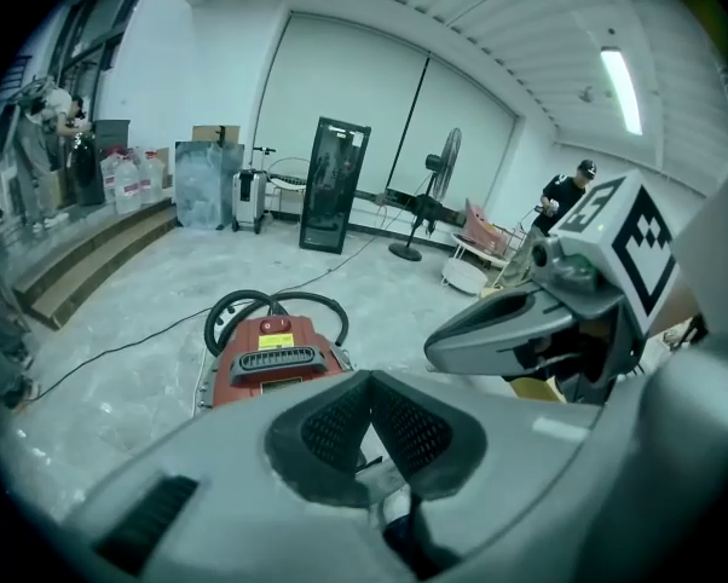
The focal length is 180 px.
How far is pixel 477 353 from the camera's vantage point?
0.330 ft

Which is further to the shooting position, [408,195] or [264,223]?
[408,195]

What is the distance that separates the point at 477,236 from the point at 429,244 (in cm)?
75.0

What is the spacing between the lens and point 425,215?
2384 mm

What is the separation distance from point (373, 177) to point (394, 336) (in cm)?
215.5

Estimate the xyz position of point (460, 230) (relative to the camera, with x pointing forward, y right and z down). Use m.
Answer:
(2.738, 1.618, -1.017)

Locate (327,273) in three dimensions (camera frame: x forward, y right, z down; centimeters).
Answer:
(135.5, -27.9, -13.2)

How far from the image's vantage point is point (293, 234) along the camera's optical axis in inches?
71.19

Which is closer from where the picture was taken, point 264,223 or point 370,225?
point 264,223

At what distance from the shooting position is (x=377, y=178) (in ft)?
7.26

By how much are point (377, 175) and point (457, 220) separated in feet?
5.17

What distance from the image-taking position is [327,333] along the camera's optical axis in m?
0.91

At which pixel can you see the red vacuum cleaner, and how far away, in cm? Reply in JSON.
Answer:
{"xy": [272, 363], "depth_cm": 23.0}

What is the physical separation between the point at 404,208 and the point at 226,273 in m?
2.34

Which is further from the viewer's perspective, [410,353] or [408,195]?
[408,195]

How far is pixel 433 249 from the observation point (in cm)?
265.1

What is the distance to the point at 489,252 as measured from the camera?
1445mm

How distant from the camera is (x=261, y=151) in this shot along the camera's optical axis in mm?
1598
